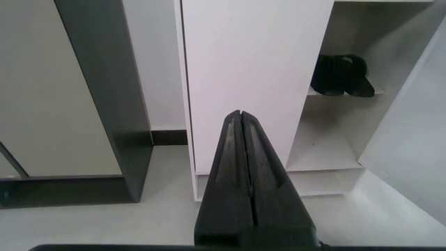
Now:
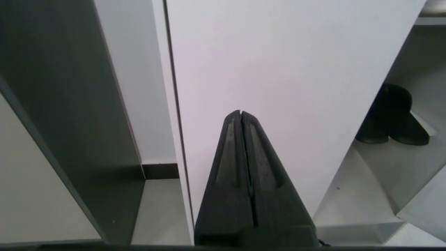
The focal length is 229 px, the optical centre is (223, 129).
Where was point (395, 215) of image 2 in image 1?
[356, 161]
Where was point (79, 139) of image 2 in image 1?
[110, 90]
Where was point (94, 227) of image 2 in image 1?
[118, 164]
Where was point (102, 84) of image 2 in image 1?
[124, 54]
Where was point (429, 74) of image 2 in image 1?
[378, 46]
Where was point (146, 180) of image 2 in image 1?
[154, 146]
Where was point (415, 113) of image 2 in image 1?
[369, 77]
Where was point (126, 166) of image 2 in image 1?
[139, 126]
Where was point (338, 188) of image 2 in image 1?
[313, 144]
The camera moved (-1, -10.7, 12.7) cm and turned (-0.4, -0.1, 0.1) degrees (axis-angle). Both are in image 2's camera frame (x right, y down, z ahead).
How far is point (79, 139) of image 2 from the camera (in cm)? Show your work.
Same point in image 1: (110, 90)
Lens distortion: small
Corrected for the turn = (110, 90) rotated by (0.4, 0.1, -0.1) degrees = (110, 89)
Disparity in y = 89 - 139 = -50 px
Pixels from centre = 89 - 129 = -40 px
Depth = (focal length · move down - pixels from centre · move ahead) / disparity = (229 · (-10.7) - (-40) · 12.7) / (-50) = (-2450.3 - (-508)) / (-50) = -1942.3 / (-50) = 38.8 cm
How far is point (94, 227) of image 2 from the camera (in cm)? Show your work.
Same point in image 1: (118, 164)
Lens distortion: small
Corrected for the turn = (118, 164) rotated by (0.4, 0.1, -0.1) degrees = (119, 163)
Disparity in y = 163 - 227 = -64 px
Pixels from centre = 163 - 129 = 34 px
Depth = (focal length · move down - pixels from centre · move ahead) / disparity = (229 · (-10.7) - 34 · 12.7) / (-64) = (-2450.3 - 431.8) / (-64) = -2882.1 / (-64) = 45.0 cm
